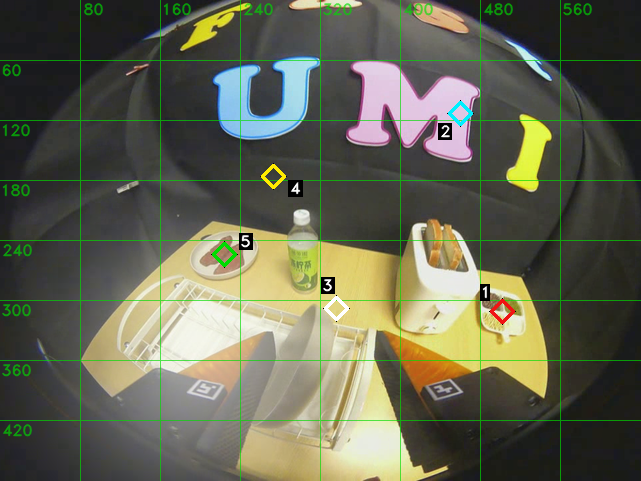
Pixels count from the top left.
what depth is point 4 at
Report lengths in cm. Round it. about 63cm
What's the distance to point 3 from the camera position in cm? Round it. about 44cm
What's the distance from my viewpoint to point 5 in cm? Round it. about 57cm
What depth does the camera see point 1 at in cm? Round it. about 37cm
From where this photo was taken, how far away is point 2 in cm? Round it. about 39cm
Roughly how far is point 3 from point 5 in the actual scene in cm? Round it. about 35cm
